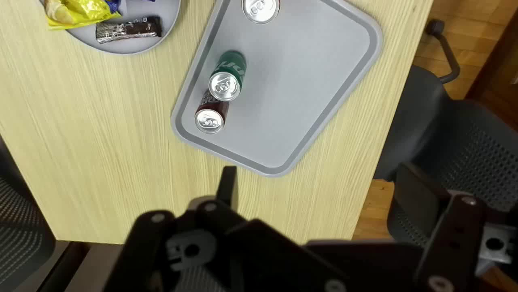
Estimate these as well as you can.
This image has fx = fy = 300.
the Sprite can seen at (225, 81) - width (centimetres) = 5
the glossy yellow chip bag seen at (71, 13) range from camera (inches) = 20
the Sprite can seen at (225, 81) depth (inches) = 19
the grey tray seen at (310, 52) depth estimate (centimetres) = 56
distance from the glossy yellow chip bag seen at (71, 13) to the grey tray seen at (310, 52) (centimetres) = 42
